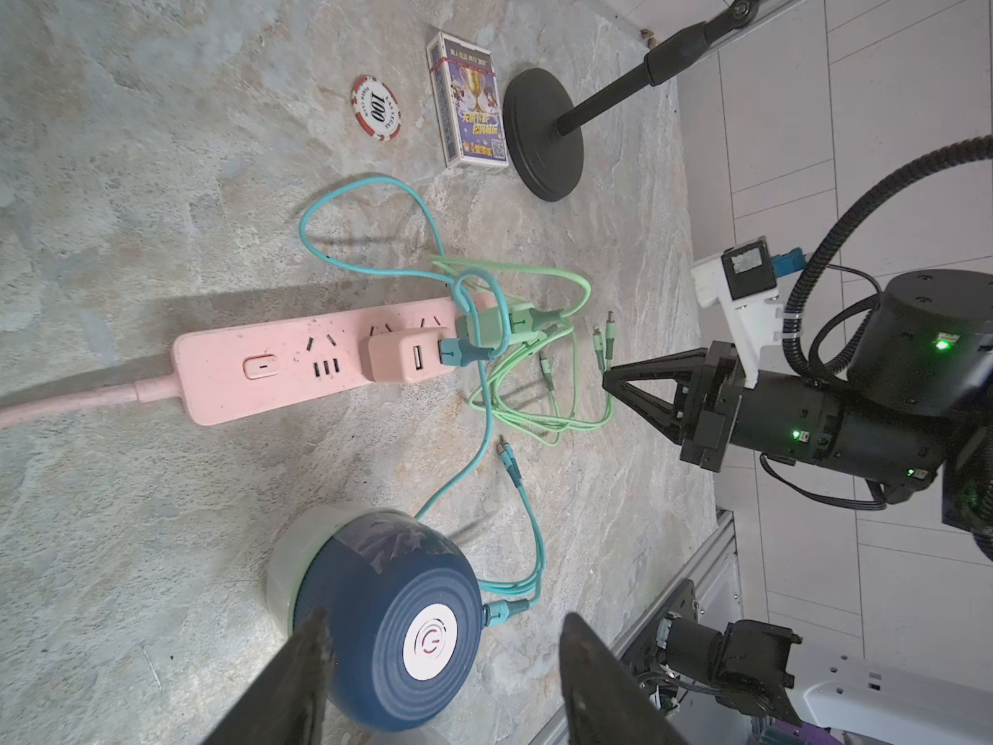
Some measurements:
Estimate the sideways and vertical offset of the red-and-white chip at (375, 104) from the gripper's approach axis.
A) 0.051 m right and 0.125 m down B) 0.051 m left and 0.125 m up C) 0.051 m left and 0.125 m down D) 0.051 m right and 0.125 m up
B) 0.051 m left and 0.125 m up
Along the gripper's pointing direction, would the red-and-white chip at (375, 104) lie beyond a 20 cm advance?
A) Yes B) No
A) Yes
